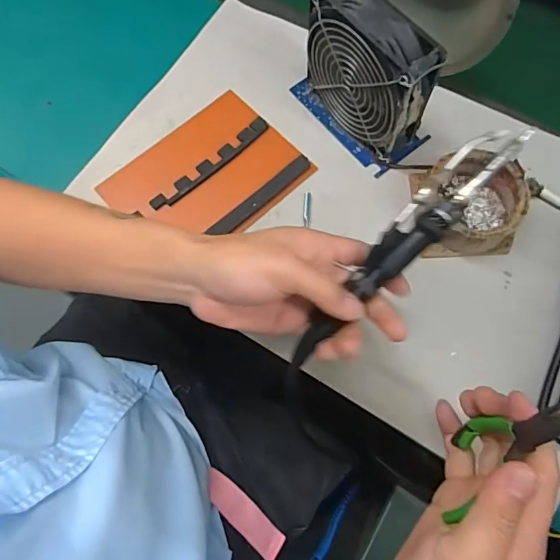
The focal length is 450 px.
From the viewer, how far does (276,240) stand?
29.0 centimetres

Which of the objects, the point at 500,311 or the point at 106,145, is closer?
the point at 500,311

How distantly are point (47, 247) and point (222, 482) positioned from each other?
0.32m

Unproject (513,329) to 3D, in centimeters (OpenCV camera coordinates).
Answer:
(19.9, 4.1, 38.0)

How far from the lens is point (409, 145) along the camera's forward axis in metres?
0.43

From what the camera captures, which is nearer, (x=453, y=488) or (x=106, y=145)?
(x=453, y=488)

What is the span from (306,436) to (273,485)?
6.8cm

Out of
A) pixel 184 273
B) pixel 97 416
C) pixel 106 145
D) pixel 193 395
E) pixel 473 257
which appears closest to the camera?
pixel 184 273

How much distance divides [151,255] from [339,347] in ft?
0.45

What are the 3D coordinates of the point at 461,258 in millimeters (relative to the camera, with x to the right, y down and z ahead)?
(165, -20, 402)

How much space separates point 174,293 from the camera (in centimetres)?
31.3

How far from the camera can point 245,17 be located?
19.19 inches

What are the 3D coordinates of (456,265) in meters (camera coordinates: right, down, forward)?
(0.160, -0.013, 0.401)

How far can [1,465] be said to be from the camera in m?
0.26

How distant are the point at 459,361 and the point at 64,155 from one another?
1.352 ft

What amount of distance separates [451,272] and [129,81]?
0.38m

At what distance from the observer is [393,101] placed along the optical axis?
1.156ft

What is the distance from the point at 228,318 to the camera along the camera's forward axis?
31.2 cm

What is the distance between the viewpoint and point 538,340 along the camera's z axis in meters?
0.37

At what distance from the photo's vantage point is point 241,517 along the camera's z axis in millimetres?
511

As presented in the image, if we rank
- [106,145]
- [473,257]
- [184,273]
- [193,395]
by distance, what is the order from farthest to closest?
[193,395], [106,145], [473,257], [184,273]

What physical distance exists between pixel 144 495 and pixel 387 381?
0.20 m

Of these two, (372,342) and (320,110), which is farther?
(320,110)
